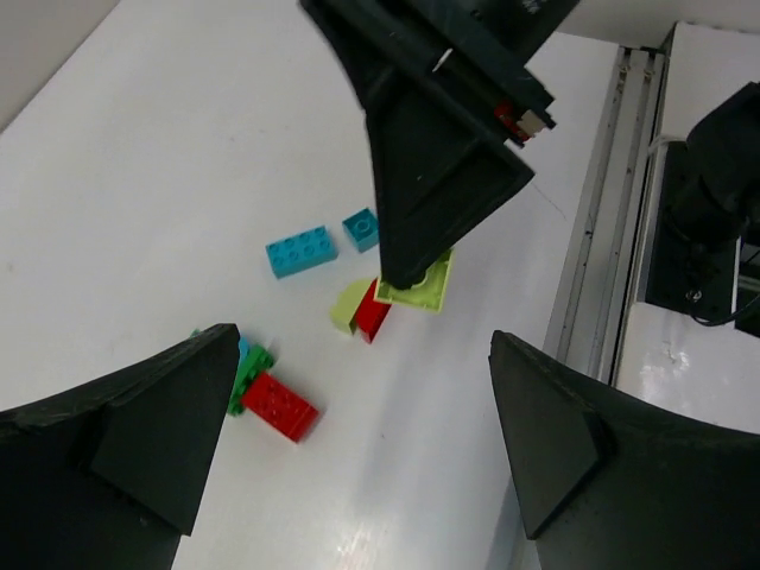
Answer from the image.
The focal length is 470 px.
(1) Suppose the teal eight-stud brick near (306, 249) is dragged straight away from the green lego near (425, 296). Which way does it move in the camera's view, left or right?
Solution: Left.
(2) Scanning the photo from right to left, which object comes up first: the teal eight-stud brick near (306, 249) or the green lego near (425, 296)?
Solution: The green lego.
